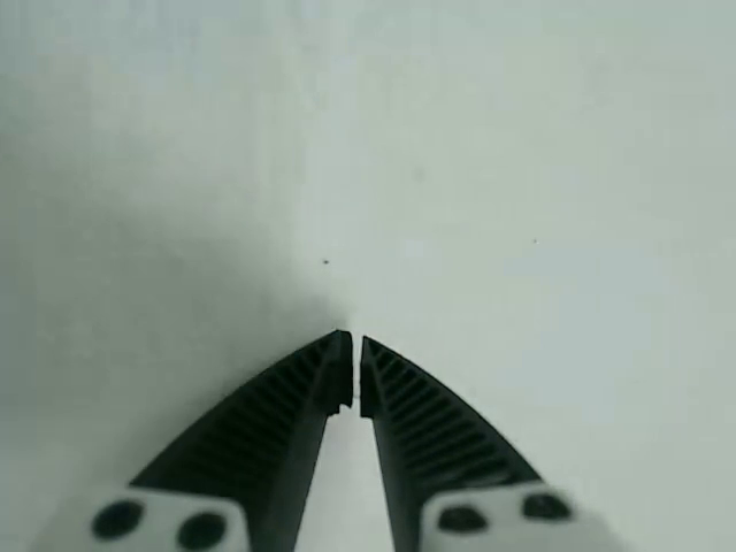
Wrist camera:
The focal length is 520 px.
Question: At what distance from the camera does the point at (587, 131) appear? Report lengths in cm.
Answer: 14.0 centimetres

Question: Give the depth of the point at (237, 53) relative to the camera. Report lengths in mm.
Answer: 113 millimetres

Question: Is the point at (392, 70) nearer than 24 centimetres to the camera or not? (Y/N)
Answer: Y

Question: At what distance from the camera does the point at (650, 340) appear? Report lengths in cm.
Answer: 15.7 centimetres

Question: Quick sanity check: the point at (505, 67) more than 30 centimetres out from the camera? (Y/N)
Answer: N

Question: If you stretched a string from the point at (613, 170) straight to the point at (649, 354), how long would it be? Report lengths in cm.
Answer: 5.7 centimetres

